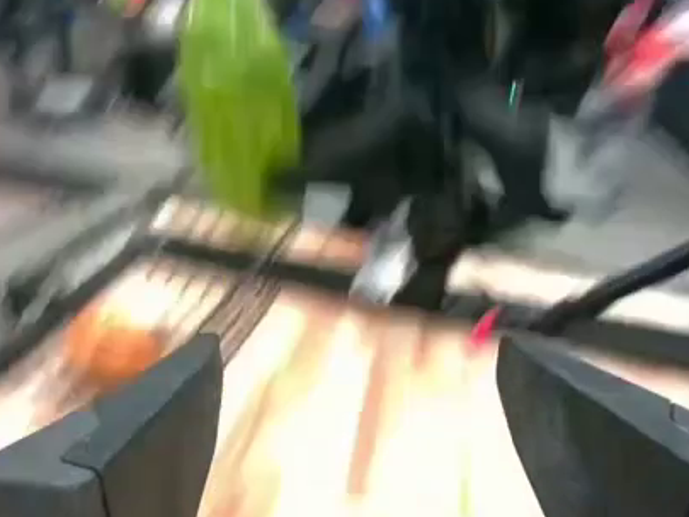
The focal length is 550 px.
If you measured from the camera, how much farther would the surface at (592, 351) be than the surface at (366, 131)?
about 38.1 cm
If you measured from the camera, how much farther would the surface at (511, 308) be than the surface at (541, 376)?
about 56.3 cm
If you measured from the camera, how much farther would the surface at (358, 351) be than the surface at (300, 465)?
about 14.1 cm
What's the distance to the surface at (266, 306) from the camera position?
about 62.7 cm
